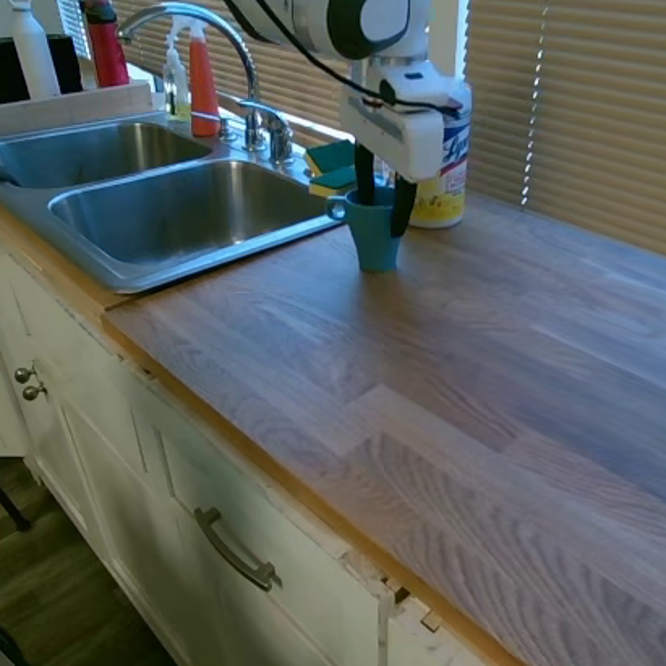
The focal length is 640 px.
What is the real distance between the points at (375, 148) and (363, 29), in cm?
18.6
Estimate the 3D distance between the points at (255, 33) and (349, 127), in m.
0.187
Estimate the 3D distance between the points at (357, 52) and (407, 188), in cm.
18.3
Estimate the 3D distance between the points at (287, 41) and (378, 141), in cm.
16.1
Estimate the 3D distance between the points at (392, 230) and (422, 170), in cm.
11.3
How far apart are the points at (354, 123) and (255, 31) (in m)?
0.181
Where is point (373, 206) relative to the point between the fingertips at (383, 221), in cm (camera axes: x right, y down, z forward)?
-1.3, -2.4, 2.9
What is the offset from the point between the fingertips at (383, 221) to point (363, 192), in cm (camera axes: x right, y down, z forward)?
-2.6, -4.0, 0.8
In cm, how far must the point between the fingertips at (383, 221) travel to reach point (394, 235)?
5.0
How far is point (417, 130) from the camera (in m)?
0.678
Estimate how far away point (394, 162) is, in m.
0.733
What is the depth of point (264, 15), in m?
0.629
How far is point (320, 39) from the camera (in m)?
0.605
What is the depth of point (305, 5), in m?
0.590
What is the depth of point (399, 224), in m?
0.791
